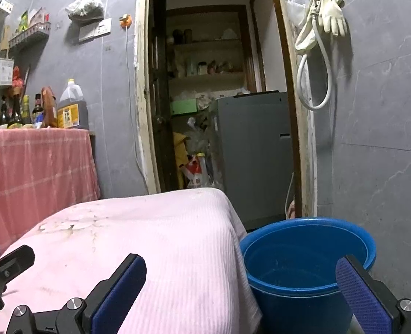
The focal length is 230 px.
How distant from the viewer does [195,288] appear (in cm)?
21.4

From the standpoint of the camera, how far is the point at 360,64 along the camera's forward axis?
25.11 inches

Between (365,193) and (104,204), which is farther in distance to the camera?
(365,193)

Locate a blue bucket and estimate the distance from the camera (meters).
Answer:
[299, 276], 0.492 meters

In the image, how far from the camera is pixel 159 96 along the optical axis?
5.701ft

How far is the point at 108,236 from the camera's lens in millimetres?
312

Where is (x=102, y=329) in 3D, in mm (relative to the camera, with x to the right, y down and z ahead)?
(-41, 58, 62)

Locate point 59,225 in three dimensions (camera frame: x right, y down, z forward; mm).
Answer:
(-307, 110, 387)

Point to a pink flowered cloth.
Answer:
(152,276)

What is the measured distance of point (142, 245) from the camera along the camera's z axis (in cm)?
28.6

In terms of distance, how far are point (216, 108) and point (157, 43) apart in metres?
0.92

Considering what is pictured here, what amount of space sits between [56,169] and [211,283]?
24.30 inches

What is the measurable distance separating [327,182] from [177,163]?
1.23 metres

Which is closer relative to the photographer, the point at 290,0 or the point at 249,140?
the point at 290,0

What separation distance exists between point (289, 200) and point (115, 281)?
1399mm

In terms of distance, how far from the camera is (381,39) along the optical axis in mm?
485

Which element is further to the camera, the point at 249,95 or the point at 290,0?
the point at 249,95

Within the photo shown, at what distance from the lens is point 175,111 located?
2007mm

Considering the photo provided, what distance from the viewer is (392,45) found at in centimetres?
45.1
